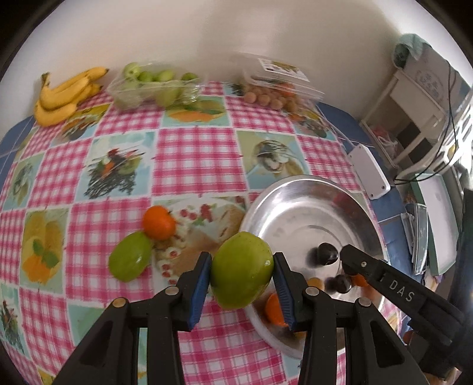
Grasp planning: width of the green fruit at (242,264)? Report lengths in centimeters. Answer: 3.6 cm
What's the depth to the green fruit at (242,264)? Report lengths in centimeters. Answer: 9.7 cm
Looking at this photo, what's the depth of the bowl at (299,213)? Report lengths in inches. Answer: 9.3 in
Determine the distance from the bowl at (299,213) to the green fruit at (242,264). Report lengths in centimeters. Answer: 16.2 cm
